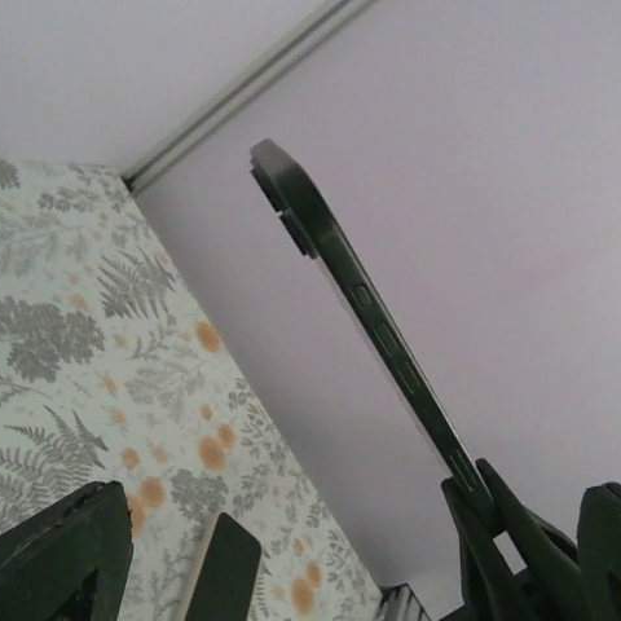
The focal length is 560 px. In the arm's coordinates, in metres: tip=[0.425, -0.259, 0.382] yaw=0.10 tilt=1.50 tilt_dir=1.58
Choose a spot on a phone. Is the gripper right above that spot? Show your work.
Phone: pixel (364, 311)
Spot straight below the gripper: left of the image
Gap right in the image ≈ -0.002 m
Gap up in the image ≈ 0.058 m
Image right, in the arm's axes = (cos(yaw), sin(yaw)) = (cos(0.10), sin(0.10)) = (0.995, 0.100)
Image up, in the arm's axes = (-sin(yaw), cos(yaw)) = (-0.100, 0.995)
Move = gap right × image right + gap up × image up = -0.002 × (0.995, 0.100) + 0.058 × (-0.100, 0.995) = (-0.008, 0.058) m
Goal = tip + move = (0.425, -0.259) + (-0.008, 0.058) = (0.417, -0.201) m
Distance to move = √((-0.008)² + 0.058²) = 0.059 m
Lined up (within 0.02 m)? 0.059 ≥ 0.02, so no
